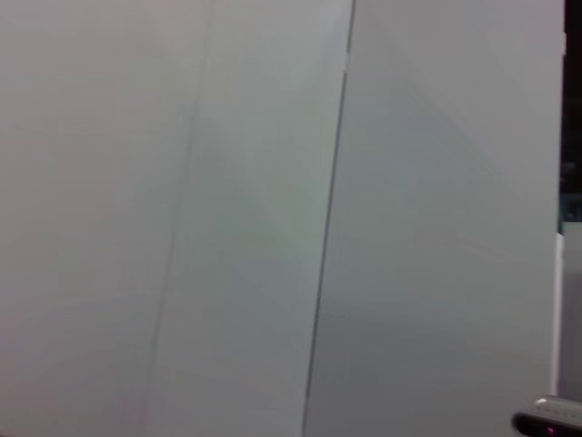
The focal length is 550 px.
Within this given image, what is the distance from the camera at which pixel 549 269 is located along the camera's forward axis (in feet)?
2.84

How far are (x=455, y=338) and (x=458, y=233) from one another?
0.565 feet

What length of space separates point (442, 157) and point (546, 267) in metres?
0.25

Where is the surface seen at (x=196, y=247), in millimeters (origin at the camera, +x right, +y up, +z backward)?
(-117, -35, -732)

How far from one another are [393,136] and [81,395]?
691 mm

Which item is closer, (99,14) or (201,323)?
(99,14)

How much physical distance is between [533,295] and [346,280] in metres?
0.30

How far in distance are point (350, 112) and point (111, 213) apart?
0.59 metres

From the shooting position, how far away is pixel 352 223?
3.349 ft

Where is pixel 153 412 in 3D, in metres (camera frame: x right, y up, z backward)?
(-0.157, -0.229, -0.667)

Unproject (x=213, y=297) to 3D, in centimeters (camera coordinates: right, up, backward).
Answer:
(-9.9, -10.5, -76.1)

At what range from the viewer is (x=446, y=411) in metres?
0.89

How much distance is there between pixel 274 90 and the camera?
2.922ft

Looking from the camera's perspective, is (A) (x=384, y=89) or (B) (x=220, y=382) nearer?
(B) (x=220, y=382)

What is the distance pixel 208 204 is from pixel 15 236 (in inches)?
11.11

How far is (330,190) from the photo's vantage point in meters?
1.05

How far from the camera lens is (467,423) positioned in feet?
2.86

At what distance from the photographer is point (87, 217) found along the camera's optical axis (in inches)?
22.95

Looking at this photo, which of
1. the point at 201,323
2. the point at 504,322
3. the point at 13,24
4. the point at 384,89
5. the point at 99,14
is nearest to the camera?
the point at 13,24

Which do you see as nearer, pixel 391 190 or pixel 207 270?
pixel 207 270

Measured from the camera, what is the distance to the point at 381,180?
3.326 ft

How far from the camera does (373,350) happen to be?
956mm

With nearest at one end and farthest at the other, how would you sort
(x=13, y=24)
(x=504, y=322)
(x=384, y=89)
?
(x=13, y=24), (x=504, y=322), (x=384, y=89)
